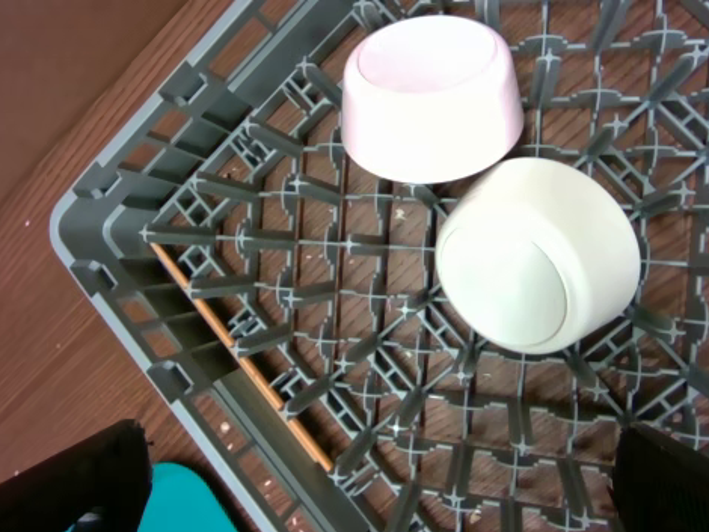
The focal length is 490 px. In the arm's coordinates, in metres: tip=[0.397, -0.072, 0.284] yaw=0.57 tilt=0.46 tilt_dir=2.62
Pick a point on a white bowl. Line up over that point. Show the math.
White bowl: at (537, 247)
Where the gripper would land: (457, 317)
Gap right in the picture ≈ 0.043 m
Gap up in the picture ≈ 0.043 m
Picture right, in the arm's axes = (cos(yaw), sin(yaw)) = (cos(0.57), sin(0.57)) = (0.842, 0.540)
Picture up, in the arm's axes = (-sin(yaw), cos(yaw)) = (-0.540, 0.842)
Move = gap right * picture right + gap up * picture up = 0.043 * (0.842, 0.540) + 0.043 * (-0.540, 0.842) = (0.013, 0.059) m
New position = tip + move = (0.397, -0.072) + (0.013, 0.059) = (0.410, -0.013) m
Distance to move = sqrt(0.013^2 + 0.059^2) = 0.060 m
Lined up before the move (within 0.02 m)? 0.060 >= 0.02, so no
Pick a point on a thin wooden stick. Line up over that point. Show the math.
Thin wooden stick: at (302, 436)
Where the gripper would land: (457, 317)
Gap right in the picture ≈ -0.123 m
Gap up in the picture ≈ -0.105 m
Picture right, in the arm's axes = (cos(yaw), sin(yaw)) = (cos(0.57), sin(0.57)) = (0.842, 0.540)
Picture up, in the arm's axes = (-sin(yaw), cos(yaw)) = (-0.540, 0.842)
Move = gap right * picture right + gap up * picture up = -0.123 * (0.842, 0.540) + (-0.105) * (-0.540, 0.842) = (-0.047, -0.155) m
New position = tip + move = (0.397, -0.072) + (-0.047, -0.155) = (0.350, -0.227) m
Distance to move = sqrt((-0.047)^2 + (-0.155)^2) = 0.162 m
Lined up before the move (within 0.02 m)? 0.162 >= 0.02, so no
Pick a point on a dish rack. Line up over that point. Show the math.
Dish rack: at (395, 431)
Where the gripper would land: (457, 317)
Gap right in the picture ≈ -0.051 m
Gap up in the picture ≈ -0.100 m
Picture right, in the arm's axes = (cos(yaw), sin(yaw)) = (cos(0.57), sin(0.57)) = (0.842, 0.540)
Picture up, in the arm's axes = (-sin(yaw), cos(yaw)) = (-0.540, 0.842)
Move = gap right * picture right + gap up * picture up = -0.051 * (0.842, 0.540) + (-0.100) * (-0.540, 0.842) = (0.011, -0.112) m
New position = tip + move = (0.397, -0.072) + (0.011, -0.112) = (0.408, -0.184) m
Distance to move = sqrt(0.011^2 + (-0.112)^2) = 0.113 m
Lined up before the move (within 0.02 m)? 0.113 >= 0.02, so no
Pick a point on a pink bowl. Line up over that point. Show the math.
Pink bowl: at (433, 103)
Where the gripper would land: (457, 317)
Gap right in the picture ≈ -0.012 m
Gap up in the picture ≈ 0.120 m
Picture right, in the arm's axes = (cos(yaw), sin(yaw)) = (cos(0.57), sin(0.57)) = (0.842, 0.540)
Picture up, in the arm's axes = (-sin(yaw), cos(yaw)) = (-0.540, 0.842)
Move = gap right * picture right + gap up * picture up = -0.012 * (0.842, 0.540) + 0.120 * (-0.540, 0.842) = (-0.075, 0.095) m
New position = tip + move = (0.397, -0.072) + (-0.075, 0.095) = (0.322, 0.023) m
Distance to move = sqrt((-0.075)^2 + 0.095^2) = 0.121 m
Lined up before the move (within 0.02 m)? 0.121 >= 0.02, so no
